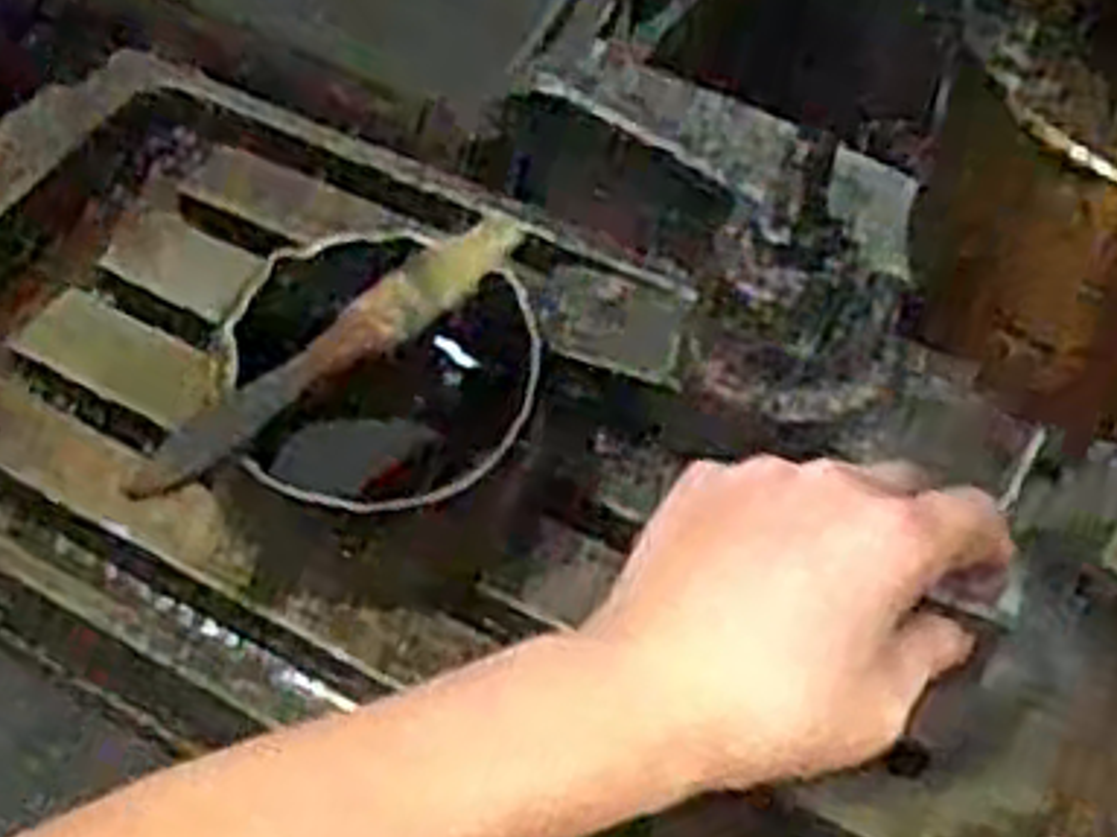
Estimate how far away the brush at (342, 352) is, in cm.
53.8
